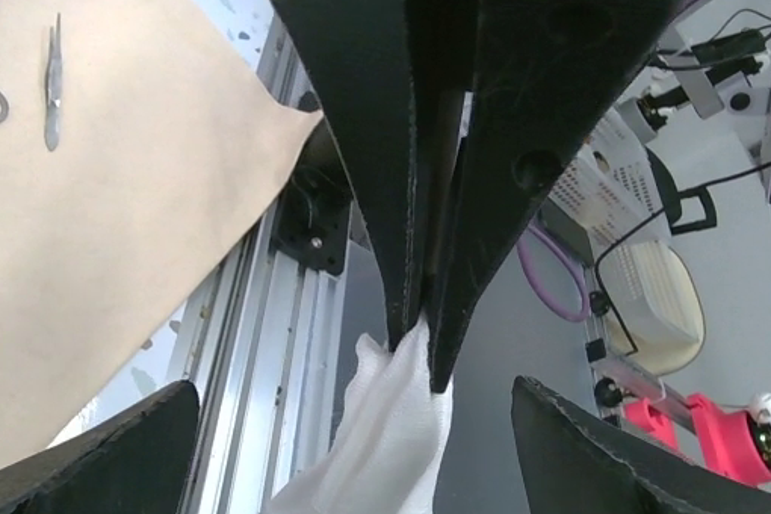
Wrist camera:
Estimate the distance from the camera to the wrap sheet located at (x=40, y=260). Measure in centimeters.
33.4 cm
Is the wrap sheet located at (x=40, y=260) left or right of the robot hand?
Left
